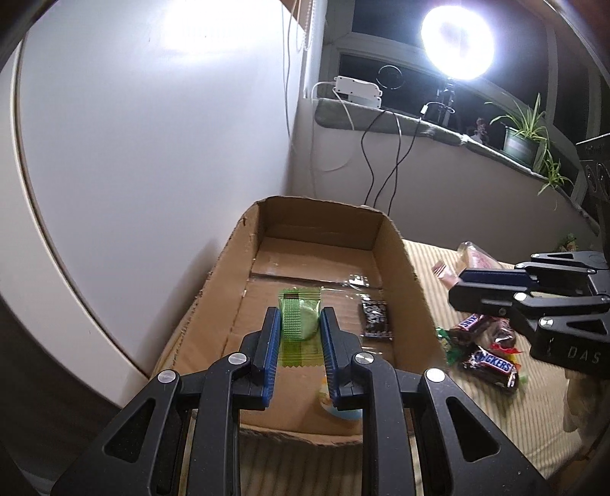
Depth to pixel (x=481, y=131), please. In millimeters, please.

914mm.

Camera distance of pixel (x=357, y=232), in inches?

12.1in.

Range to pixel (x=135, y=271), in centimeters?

14.6cm.

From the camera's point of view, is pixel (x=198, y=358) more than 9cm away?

Yes.

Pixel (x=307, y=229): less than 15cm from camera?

No.

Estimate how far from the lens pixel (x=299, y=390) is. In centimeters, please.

16.0cm.

